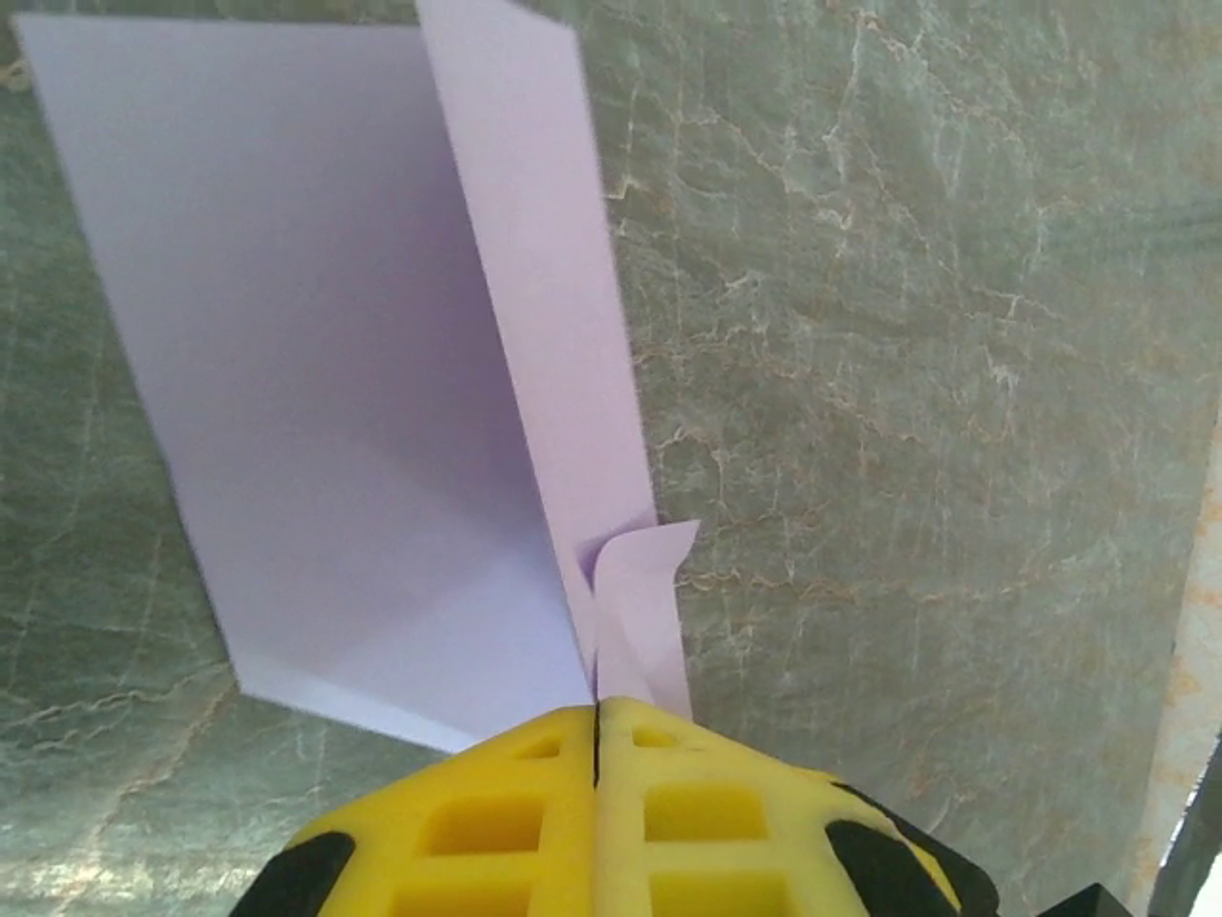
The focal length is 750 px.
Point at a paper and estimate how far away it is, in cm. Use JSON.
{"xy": [346, 224], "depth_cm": 12.8}
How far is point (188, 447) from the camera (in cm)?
11.6
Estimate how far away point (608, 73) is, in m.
0.163
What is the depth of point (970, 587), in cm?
30.0
